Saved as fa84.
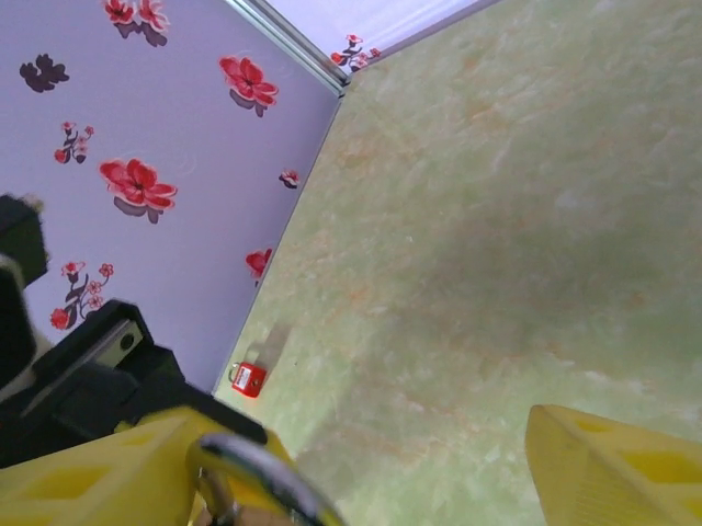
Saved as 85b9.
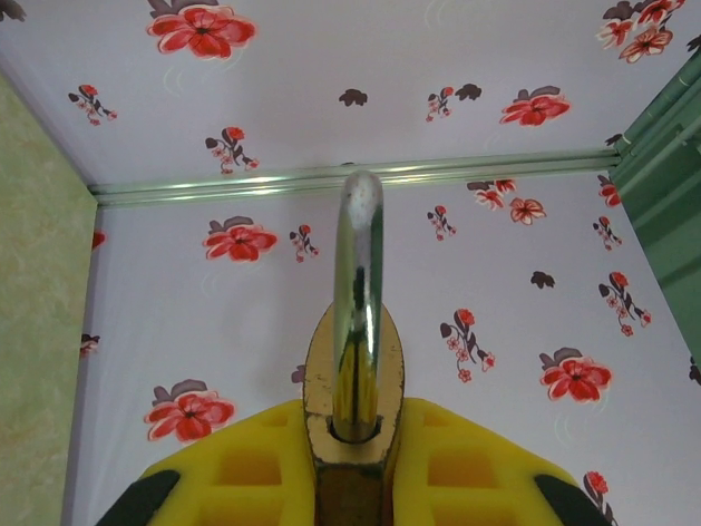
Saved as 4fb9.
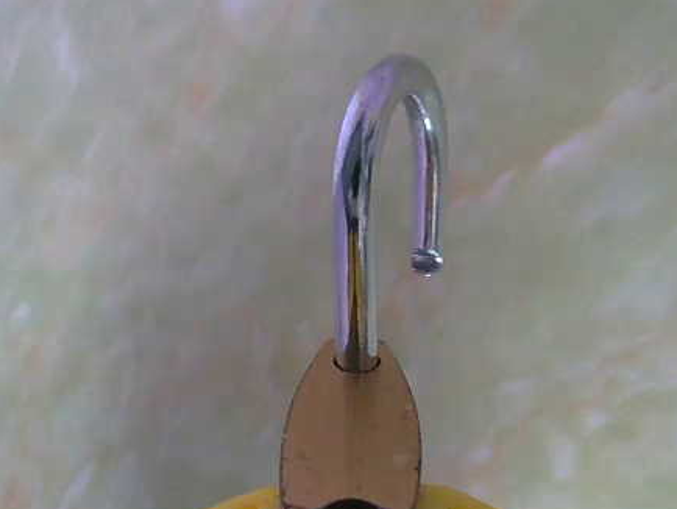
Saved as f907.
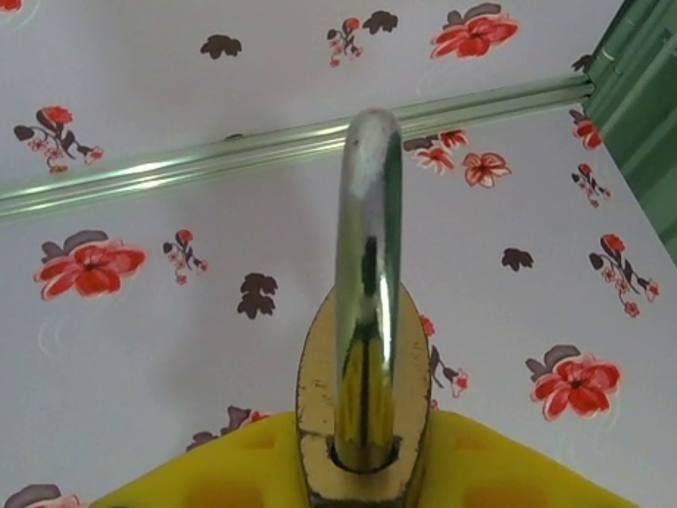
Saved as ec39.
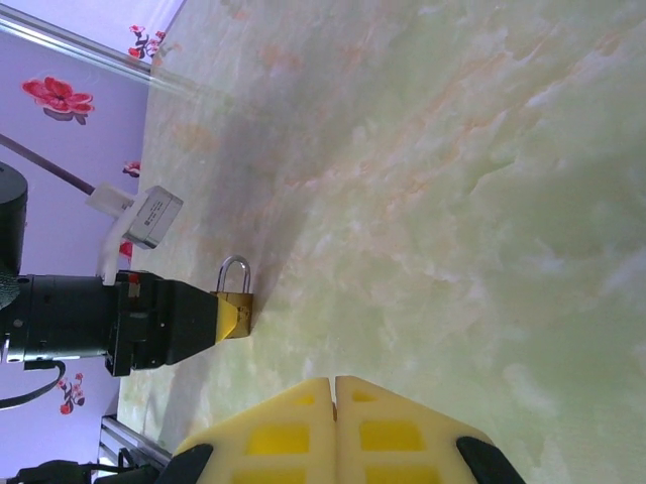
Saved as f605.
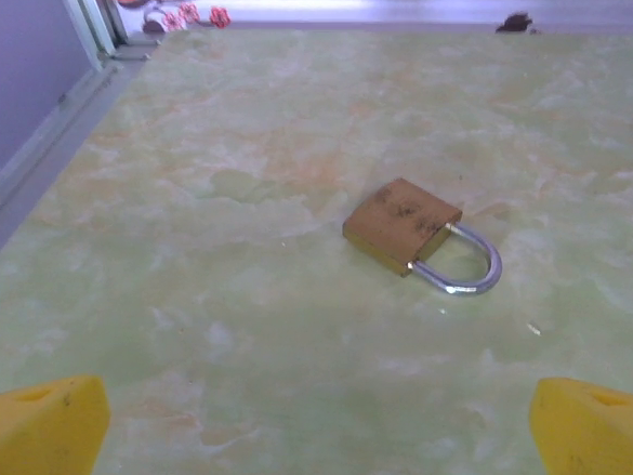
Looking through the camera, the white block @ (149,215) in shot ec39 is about 27.4 cm away.
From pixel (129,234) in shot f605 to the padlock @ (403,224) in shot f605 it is 14.5 cm.
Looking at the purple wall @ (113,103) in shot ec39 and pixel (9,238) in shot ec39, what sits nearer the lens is pixel (9,238) in shot ec39.
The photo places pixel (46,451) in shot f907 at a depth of 58.6 cm.
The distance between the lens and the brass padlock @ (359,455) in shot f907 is 7.0 cm.
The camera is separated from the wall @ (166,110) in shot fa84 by 69.7 cm.
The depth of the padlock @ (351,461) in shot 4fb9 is 7.3 cm.
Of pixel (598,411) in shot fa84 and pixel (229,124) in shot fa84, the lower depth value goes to pixel (598,411) in shot fa84.
